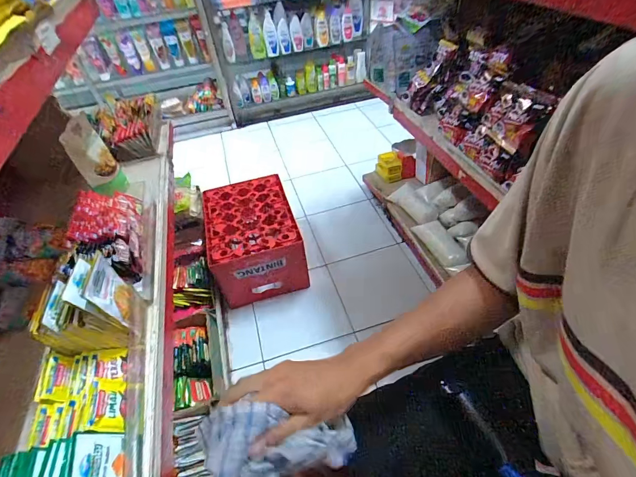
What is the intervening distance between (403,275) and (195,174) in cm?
148.7

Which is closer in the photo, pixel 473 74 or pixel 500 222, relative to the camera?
pixel 500 222

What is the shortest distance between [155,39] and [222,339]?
158.0cm

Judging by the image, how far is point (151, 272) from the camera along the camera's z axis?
64.6cm

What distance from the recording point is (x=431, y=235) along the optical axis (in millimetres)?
1147

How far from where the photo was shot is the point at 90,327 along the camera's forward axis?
47.7 centimetres

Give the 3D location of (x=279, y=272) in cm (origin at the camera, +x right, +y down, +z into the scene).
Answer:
(-12.9, 11.2, 110.5)

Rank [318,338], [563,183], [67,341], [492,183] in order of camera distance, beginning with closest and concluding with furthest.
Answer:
[563,183]
[67,341]
[492,183]
[318,338]

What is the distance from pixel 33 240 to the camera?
0.69 meters

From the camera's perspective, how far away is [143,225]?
68.3 centimetres

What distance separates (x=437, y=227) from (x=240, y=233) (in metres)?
0.68

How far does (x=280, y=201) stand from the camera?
116.6 centimetres

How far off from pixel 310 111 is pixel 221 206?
3.679 ft

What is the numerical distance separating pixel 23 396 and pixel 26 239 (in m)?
0.32

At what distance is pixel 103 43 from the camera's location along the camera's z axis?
63.04 inches

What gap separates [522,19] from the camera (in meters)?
0.71

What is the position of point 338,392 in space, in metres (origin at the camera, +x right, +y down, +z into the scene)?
(0.021, 0.160, 0.346)

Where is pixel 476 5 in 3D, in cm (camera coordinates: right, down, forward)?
(39.1, -57.7, 82.5)

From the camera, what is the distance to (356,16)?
1.83m

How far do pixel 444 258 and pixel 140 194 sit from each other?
891 millimetres

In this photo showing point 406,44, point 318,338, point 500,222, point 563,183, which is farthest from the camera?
point 318,338

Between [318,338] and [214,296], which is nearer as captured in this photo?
[214,296]

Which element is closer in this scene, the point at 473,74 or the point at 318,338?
the point at 473,74
